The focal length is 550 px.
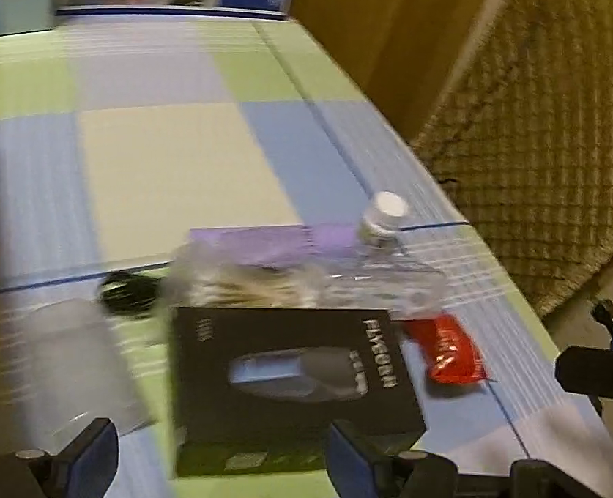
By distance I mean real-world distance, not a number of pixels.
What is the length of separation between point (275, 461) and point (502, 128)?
0.770m

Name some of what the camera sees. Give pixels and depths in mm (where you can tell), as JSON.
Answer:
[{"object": "red snack packet", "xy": [447, 353], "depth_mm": 323}, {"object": "black mouse box", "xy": [289, 389], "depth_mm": 254}, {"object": "frosted clear container", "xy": [84, 368]}, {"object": "purple pack", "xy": [267, 239], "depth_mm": 357}, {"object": "white cap", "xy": [385, 212], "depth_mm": 372}, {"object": "quilted cover", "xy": [567, 126], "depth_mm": 765}]

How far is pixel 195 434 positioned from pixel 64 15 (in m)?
0.499

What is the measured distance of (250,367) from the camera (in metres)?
0.256

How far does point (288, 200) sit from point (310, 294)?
12.4cm

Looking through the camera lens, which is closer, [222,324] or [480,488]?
[480,488]

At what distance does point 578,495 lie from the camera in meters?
0.079

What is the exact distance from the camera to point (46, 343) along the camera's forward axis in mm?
275

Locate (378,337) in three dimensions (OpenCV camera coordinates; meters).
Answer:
(0.040, 0.047, 0.293)

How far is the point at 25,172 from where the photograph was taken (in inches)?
13.93

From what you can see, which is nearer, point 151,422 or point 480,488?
point 480,488

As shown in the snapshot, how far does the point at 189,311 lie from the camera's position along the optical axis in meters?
0.270

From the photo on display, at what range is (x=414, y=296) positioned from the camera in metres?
0.330

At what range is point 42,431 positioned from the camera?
24.0 centimetres

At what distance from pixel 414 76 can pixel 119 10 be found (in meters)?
0.617

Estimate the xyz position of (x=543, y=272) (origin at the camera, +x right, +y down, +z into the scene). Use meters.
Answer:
(0.384, 0.031, 0.819)

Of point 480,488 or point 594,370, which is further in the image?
point 594,370

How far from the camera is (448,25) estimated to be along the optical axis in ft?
3.065
